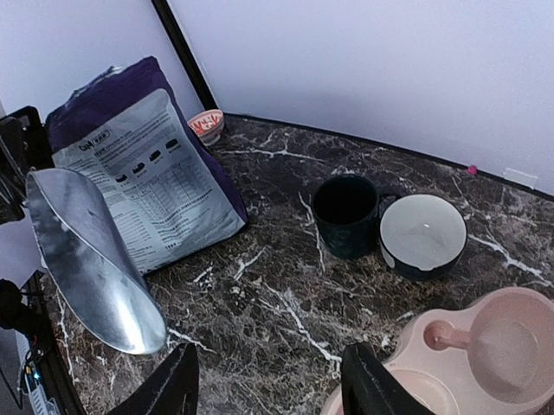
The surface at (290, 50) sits 55.0 centimetres from the camera.
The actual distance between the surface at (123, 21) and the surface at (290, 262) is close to 73.4 centimetres.
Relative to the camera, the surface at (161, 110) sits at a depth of 34.8 centimetres.
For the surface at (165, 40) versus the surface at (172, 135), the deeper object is the surface at (165, 40).
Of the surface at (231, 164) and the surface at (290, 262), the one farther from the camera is the surface at (231, 164).
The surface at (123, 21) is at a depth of 61.5 centimetres.
